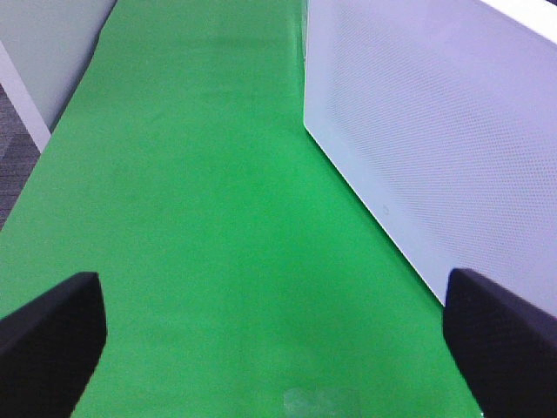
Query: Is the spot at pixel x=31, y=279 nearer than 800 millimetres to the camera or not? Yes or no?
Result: Yes
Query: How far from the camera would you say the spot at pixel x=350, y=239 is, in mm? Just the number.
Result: 441
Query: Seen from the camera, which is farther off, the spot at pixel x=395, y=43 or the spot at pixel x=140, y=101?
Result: spot at pixel x=140, y=101
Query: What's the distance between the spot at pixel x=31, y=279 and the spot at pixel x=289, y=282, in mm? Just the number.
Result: 253
